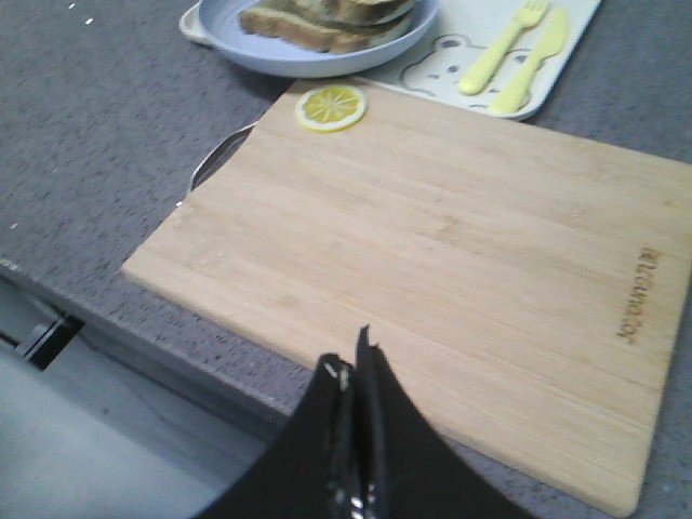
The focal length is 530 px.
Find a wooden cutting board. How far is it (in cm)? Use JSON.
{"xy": [510, 256], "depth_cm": 33.5}
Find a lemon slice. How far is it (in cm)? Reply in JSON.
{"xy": [332, 107], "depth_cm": 43.6}
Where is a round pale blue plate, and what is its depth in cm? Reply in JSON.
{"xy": [220, 22], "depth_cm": 51.2}
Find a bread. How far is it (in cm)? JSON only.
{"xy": [282, 18], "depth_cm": 48.7}
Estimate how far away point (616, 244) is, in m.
0.332
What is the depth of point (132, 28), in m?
0.584
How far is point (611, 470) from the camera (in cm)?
25.5
